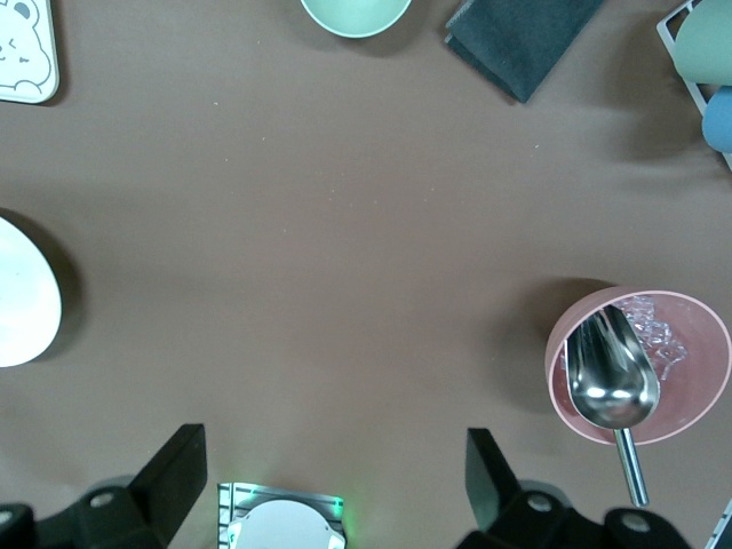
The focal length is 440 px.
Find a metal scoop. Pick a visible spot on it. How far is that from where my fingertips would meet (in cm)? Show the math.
Where the fingertips would meet: pixel (339, 437), depth ≈ 16.4 cm
Metal scoop: pixel (613, 384), depth ≈ 51.4 cm
Ahead = object depth − fingertip depth = 51.4 − 16.4 = 35.0 cm
Right of the fingertips ≈ 29.7 cm
Down from the fingertips ≈ 6.7 cm
Distance = √(ahead² + right² + down²) = √(35.0² + 29.7² + 6.7²) = 46.4 cm
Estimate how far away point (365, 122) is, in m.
0.51
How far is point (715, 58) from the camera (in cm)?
39.1
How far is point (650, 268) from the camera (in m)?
0.55
